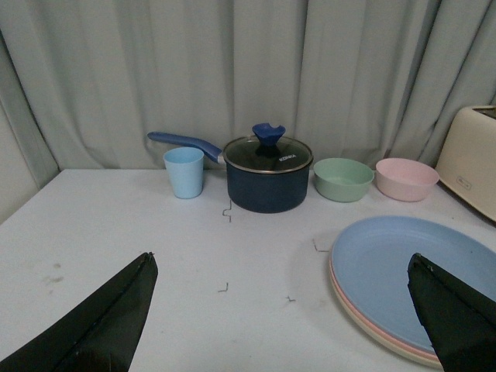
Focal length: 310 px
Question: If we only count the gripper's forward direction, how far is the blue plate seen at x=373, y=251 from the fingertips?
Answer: 10.8 in forward.

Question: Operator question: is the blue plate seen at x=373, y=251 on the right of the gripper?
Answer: yes

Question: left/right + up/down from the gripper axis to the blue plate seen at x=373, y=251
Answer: 7.0 in right and 9.4 in down.

